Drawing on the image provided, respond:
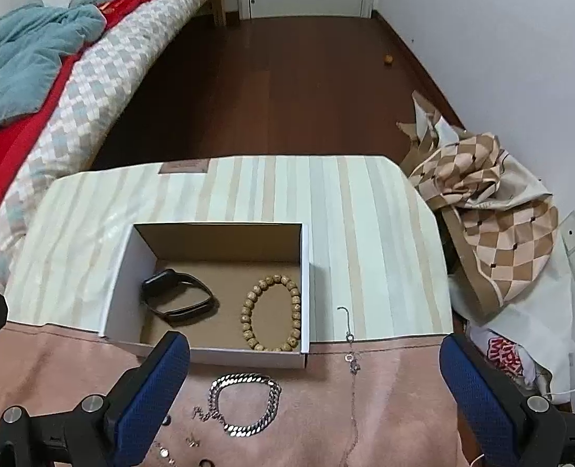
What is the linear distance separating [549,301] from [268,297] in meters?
0.66

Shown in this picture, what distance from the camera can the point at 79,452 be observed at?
0.05 metres

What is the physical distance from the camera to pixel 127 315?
0.28 m

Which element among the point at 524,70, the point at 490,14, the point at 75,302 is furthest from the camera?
the point at 490,14

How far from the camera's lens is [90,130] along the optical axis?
1.806 ft

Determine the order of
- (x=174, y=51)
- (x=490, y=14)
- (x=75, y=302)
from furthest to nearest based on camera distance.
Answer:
1. (x=174, y=51)
2. (x=490, y=14)
3. (x=75, y=302)

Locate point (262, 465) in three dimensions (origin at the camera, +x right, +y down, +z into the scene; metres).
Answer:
(-0.027, 0.208, 0.236)

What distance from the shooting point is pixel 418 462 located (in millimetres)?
226

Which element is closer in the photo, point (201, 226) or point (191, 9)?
point (201, 226)

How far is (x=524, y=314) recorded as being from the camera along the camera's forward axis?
1.807ft

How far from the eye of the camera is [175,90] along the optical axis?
1.39m

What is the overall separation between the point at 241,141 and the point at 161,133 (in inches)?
13.86

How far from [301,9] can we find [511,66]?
5.602 ft

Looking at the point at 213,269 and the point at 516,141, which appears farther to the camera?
the point at 516,141

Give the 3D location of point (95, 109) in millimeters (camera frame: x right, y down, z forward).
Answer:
(-415, -267, 569)

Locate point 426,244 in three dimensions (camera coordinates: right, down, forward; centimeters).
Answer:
(16.6, 1.3, 36.1)

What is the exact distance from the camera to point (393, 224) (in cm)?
37.1

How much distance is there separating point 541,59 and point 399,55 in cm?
114.7

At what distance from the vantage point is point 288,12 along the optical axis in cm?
191.5

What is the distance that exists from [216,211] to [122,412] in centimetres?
34.1

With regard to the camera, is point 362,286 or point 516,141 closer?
point 362,286

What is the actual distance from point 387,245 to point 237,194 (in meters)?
0.20

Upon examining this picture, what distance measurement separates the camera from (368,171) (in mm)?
419
